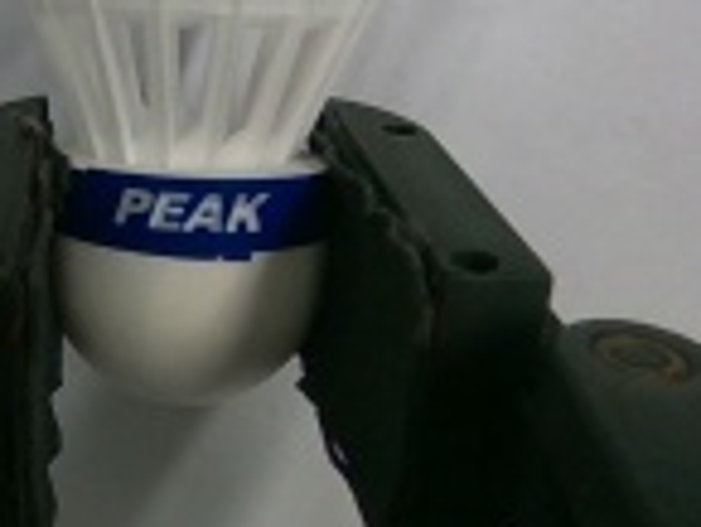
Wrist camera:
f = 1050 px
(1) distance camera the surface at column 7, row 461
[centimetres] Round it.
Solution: ~7 cm
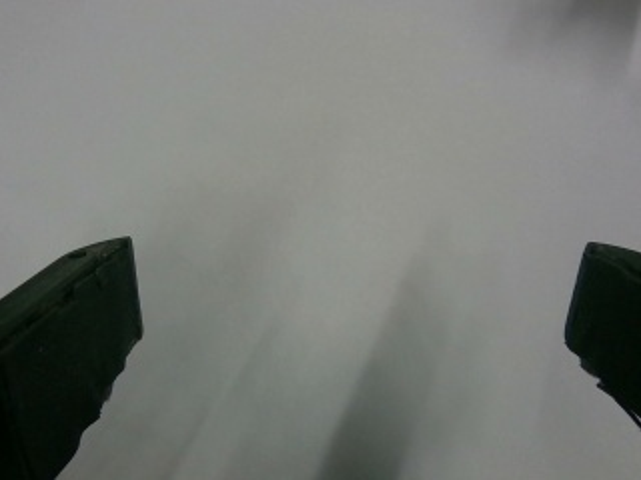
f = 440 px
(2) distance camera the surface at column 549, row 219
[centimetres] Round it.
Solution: ~18 cm
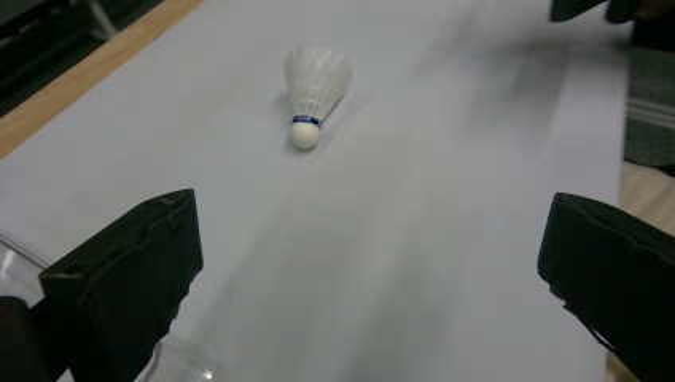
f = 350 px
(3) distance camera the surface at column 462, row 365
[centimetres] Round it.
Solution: ~20 cm
